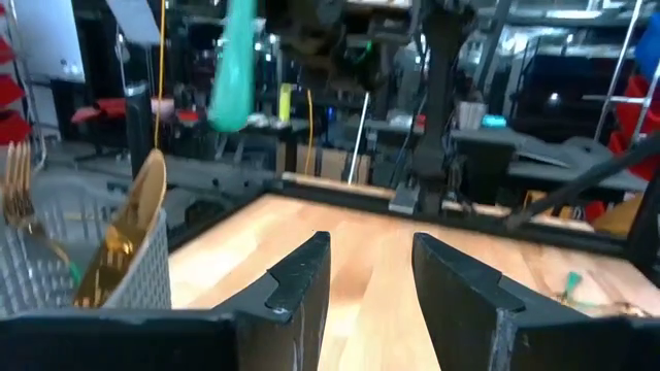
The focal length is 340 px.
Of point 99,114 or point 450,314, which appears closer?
point 450,314

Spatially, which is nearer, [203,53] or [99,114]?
[99,114]

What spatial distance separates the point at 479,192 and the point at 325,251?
39.80 inches

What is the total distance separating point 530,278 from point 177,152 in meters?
3.699

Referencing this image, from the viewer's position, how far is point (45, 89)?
3.436 m

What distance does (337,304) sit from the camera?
0.418 metres

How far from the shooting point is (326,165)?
3.487 metres

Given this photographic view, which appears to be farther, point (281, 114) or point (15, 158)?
point (281, 114)

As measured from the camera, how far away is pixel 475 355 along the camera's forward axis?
65 millimetres

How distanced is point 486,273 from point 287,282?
0.043 metres

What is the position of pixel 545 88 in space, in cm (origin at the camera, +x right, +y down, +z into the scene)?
(197.4, -93.9, 308.0)

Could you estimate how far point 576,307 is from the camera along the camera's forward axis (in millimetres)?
443

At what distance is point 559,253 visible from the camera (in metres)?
0.598

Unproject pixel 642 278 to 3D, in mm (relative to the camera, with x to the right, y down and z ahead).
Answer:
(500, 145, 533)

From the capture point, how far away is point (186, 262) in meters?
0.485

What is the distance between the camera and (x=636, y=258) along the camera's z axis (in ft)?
1.905

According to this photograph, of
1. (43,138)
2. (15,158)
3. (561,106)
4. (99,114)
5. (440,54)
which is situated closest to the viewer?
(15,158)

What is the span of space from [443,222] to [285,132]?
5.663ft

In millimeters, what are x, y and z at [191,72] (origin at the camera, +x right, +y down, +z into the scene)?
(-1483, -1219, 3478)

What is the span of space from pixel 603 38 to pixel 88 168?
197.82 inches

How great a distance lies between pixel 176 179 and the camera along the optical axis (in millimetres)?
3366

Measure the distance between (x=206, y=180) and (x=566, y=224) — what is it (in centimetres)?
320.6

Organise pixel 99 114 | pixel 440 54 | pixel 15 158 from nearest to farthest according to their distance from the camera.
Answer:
pixel 15 158 → pixel 440 54 → pixel 99 114
